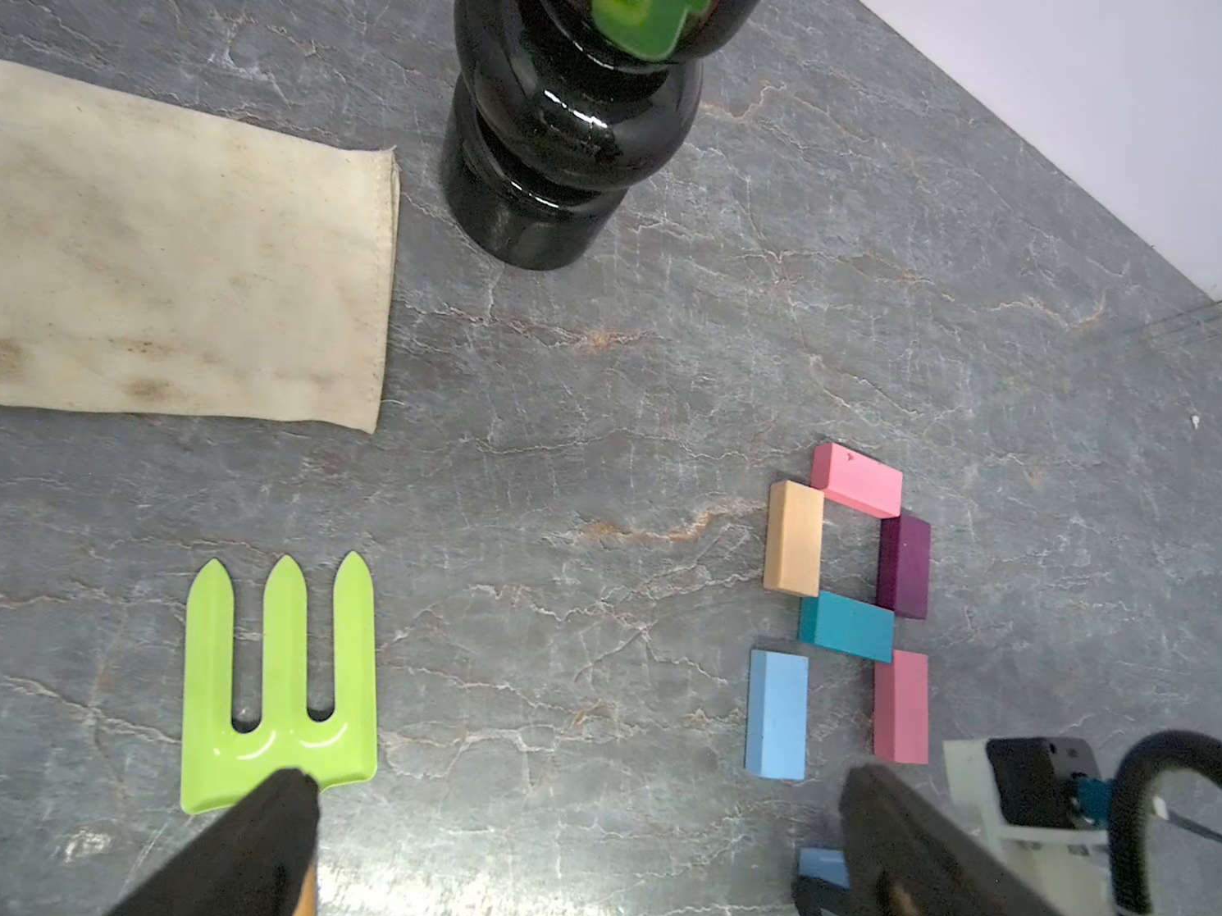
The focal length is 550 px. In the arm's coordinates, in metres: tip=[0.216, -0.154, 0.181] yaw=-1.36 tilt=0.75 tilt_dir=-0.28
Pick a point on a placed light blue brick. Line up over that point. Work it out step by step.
Placed light blue brick: pixel (778, 713)
Where the gripper would land: (416, 670)
Offset right in the image: about 0.187 m
Offset up in the image: about -0.029 m
Image right, in the arm's axes = (cos(yaw), sin(yaw)) = (cos(-1.36), sin(-1.36)) = (0.209, -0.978)
Image up, in the arm's axes = (-sin(yaw), cos(yaw)) = (0.978, 0.209)
Move = offset right * image right + offset up * image up = 0.187 * (0.209, -0.978) + (-0.029) * (0.978, 0.209) = (0.011, -0.189) m
New position = tip + move = (0.216, -0.154) + (0.011, -0.189) = (0.227, -0.343) m
Distance to move = sqrt(0.011^2 + (-0.189)^2) = 0.189 m
Already lined up (within 0.02 m)? 0.189 >= 0.02, so no
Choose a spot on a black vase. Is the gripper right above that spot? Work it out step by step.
Black vase: pixel (556, 135)
Where the gripper would land: (416, 670)
Offset right in the image: about 0.031 m
Offset up in the image: about 0.194 m
Image right, in the arm's axes = (cos(yaw), sin(yaw)) = (cos(-1.36), sin(-1.36)) = (0.209, -0.978)
Image up, in the arm's axes = (-sin(yaw), cos(yaw)) = (0.978, 0.209)
Move = offset right * image right + offset up * image up = 0.031 * (0.209, -0.978) + 0.194 * (0.978, 0.209) = (0.196, 0.010) m
New position = tip + move = (0.216, -0.154) + (0.196, 0.010) = (0.412, -0.144) m
Distance to move = sqrt(0.196^2 + 0.010^2) = 0.196 m
Lined up (within 0.02 m)? 0.196 >= 0.02, so no
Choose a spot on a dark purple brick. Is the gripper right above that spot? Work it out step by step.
Dark purple brick: pixel (905, 562)
Where the gripper would land: (416, 670)
Offset right in the image: about 0.297 m
Offset up in the image: about 0.048 m
Image right, in the arm's axes = (cos(yaw), sin(yaw)) = (cos(-1.36), sin(-1.36)) = (0.209, -0.978)
Image up, in the arm's axes = (-sin(yaw), cos(yaw)) = (0.978, 0.209)
Move = offset right * image right + offset up * image up = 0.297 * (0.209, -0.978) + 0.048 * (0.978, 0.209) = (0.109, -0.280) m
New position = tip + move = (0.216, -0.154) + (0.109, -0.280) = (0.325, -0.434) m
Distance to move = sqrt(0.109^2 + (-0.280)^2) = 0.300 m
Lined up (within 0.02 m)? 0.300 >= 0.02, so no
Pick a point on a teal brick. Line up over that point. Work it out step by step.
Teal brick: pixel (847, 626)
Where the gripper would land: (416, 670)
Offset right in the image: about 0.243 m
Offset up in the image: about 0.012 m
Image right, in the arm's axes = (cos(yaw), sin(yaw)) = (cos(-1.36), sin(-1.36)) = (0.209, -0.978)
Image up, in the arm's axes = (-sin(yaw), cos(yaw)) = (0.978, 0.209)
Move = offset right * image right + offset up * image up = 0.243 * (0.209, -0.978) + 0.012 * (0.978, 0.209) = (0.063, -0.235) m
New position = tip + move = (0.216, -0.154) + (0.063, -0.235) = (0.279, -0.389) m
Distance to move = sqrt(0.063^2 + (-0.235)^2) = 0.243 m
Already lined up (within 0.02 m)? 0.243 >= 0.02, so no
